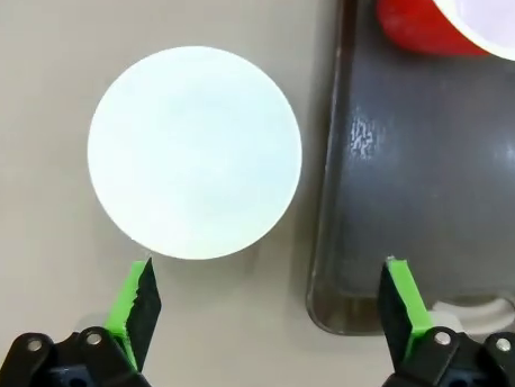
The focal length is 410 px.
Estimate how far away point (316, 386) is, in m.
0.287
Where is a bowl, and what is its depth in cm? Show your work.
Position in the image: (193, 152)
Edge pixels: (88, 153), (301, 153)
Size in the image = 301 - 88 = 213 px
Actual size ≈ 11.5 cm
Depth = focal length * actual size / size in the image = 410 * 11.5 / 213 = 22.1 cm
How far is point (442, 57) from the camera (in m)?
0.263
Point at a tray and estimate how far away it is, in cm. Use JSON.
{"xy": [460, 185], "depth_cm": 27.4}
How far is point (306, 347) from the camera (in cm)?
28.2
